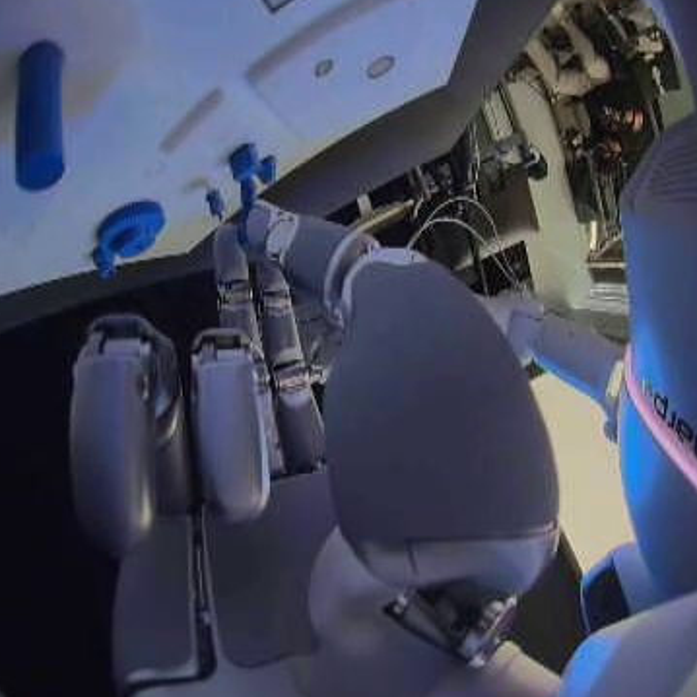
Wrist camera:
Q1. Which one is less deep in the scene, the spot at pixel column 270, row 167 or the spot at pixel column 243, row 158?
a. the spot at pixel column 270, row 167
b. the spot at pixel column 243, row 158
A1. b.

Q2. Tell me which of the spot at pixel column 397, row 156 and the spot at pixel column 550, row 228 sits nearer to the lens.
a. the spot at pixel column 397, row 156
b. the spot at pixel column 550, row 228
A2. a.

Q3. How far does the camera sit from the spot at pixel column 233, row 140?
a. 15.4 cm
b. 23.6 cm
c. 10.1 cm
A3. a.

